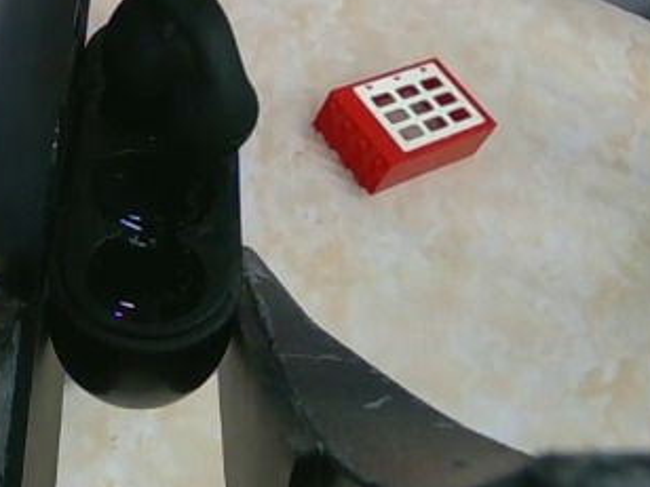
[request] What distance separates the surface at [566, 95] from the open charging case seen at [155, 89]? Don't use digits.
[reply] twenty-five inches
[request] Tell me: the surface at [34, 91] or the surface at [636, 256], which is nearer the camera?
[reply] the surface at [34, 91]
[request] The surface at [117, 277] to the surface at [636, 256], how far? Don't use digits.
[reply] twenty-three inches
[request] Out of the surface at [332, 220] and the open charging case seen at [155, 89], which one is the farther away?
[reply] the surface at [332, 220]
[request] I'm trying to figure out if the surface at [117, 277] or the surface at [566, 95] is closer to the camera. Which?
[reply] the surface at [117, 277]
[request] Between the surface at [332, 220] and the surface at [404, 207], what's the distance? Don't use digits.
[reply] two inches
